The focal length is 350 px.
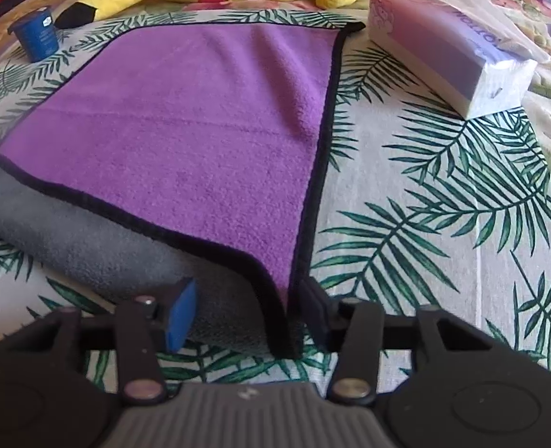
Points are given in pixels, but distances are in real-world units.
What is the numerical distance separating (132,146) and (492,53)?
11.03 inches

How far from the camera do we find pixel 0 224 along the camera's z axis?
0.19 m

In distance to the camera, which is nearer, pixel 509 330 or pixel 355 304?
pixel 355 304

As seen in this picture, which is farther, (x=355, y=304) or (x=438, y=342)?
(x=355, y=304)

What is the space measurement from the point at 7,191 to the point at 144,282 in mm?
152

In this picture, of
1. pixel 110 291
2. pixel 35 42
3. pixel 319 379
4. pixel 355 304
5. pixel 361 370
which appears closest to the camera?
pixel 361 370

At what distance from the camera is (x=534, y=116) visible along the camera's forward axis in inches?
10.50

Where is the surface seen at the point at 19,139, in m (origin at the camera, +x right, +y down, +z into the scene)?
(-0.226, -0.072, 0.248)

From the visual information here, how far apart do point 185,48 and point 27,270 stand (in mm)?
265

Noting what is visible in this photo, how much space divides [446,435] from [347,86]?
0.28 m

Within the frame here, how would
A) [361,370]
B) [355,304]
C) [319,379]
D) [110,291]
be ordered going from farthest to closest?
[110,291], [319,379], [355,304], [361,370]

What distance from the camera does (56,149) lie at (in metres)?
0.24

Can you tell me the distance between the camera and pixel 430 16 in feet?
0.79

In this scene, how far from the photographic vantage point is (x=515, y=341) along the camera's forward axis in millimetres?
146

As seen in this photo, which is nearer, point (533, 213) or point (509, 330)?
point (509, 330)

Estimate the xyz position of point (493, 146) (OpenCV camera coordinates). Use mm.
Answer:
(168, -56, 229)

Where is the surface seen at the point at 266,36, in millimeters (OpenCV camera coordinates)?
(-7, -183, 314)

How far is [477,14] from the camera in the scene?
0.23 meters

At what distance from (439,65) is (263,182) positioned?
0.591 ft

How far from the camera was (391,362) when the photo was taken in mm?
145

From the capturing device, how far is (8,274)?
178 mm

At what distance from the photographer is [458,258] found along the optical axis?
0.582ft

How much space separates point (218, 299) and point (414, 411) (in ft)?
0.34
